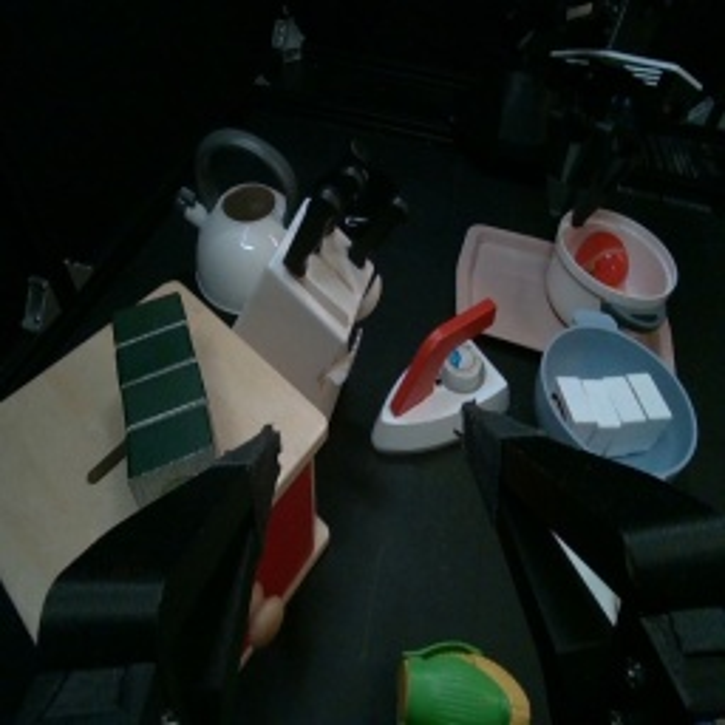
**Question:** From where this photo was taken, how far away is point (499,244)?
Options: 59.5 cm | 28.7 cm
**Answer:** 59.5 cm

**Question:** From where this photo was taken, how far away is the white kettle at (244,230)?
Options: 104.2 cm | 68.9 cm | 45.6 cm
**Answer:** 45.6 cm

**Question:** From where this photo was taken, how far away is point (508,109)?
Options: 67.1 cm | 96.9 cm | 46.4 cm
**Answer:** 67.1 cm

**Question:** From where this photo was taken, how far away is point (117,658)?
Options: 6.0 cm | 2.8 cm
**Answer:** 6.0 cm

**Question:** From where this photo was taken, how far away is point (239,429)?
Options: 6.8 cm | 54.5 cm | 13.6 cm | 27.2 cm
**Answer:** 27.2 cm

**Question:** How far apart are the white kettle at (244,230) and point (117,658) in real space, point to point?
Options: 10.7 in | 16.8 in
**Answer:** 16.8 in

